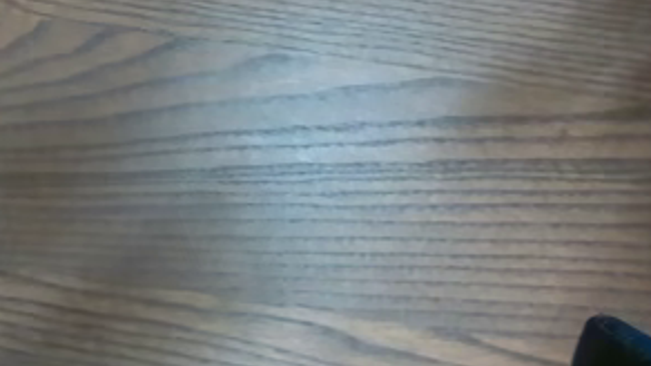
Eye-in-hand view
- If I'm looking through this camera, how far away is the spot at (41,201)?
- 0.329 meters
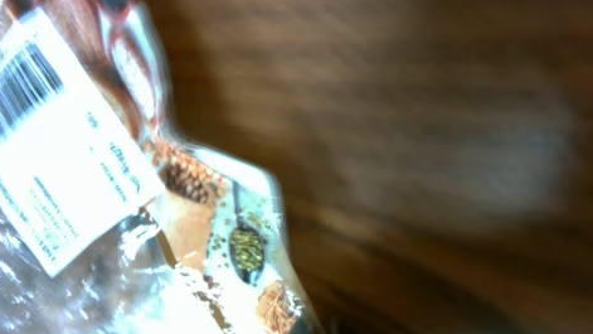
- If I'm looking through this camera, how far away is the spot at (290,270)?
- 0.097 meters
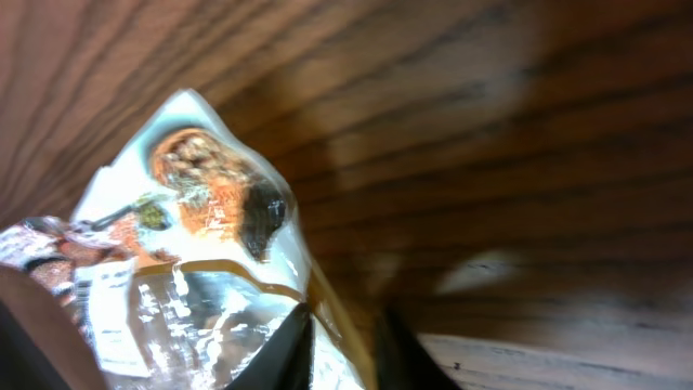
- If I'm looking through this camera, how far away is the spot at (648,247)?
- 0.060 meters
